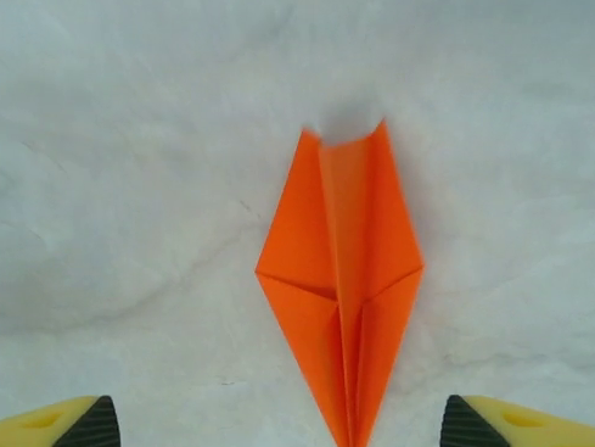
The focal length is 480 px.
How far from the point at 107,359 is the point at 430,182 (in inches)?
9.65

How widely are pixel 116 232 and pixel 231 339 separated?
0.115 metres

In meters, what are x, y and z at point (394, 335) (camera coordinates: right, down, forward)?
(0.054, 0.063, 0.268)

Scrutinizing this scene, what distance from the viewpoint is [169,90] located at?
33.9cm

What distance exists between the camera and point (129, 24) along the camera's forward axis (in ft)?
1.163

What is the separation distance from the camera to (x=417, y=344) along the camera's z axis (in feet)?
0.915

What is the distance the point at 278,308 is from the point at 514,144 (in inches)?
6.63

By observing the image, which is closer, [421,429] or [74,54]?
[421,429]

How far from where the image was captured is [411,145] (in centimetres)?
29.5

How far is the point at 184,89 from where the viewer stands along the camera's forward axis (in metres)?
0.336

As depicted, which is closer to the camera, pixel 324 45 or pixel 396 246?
pixel 396 246

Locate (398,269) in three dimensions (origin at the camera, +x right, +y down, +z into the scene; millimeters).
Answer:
(58, 27, 278)

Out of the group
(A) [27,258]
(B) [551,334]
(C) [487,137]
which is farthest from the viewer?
(A) [27,258]

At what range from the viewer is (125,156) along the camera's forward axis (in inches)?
13.42

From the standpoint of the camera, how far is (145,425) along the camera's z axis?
0.310 metres

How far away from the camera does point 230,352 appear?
30.4cm

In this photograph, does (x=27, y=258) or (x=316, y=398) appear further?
(x=27, y=258)

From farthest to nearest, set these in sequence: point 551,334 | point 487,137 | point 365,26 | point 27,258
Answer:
point 27,258 > point 365,26 > point 487,137 > point 551,334

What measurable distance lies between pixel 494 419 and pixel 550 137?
9.54 inches

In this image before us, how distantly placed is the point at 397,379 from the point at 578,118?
0.179m

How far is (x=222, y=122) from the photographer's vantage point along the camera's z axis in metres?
0.326

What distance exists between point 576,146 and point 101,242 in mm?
308

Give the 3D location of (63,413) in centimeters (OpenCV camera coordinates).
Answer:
(-4.0, 3.2, 7.8)
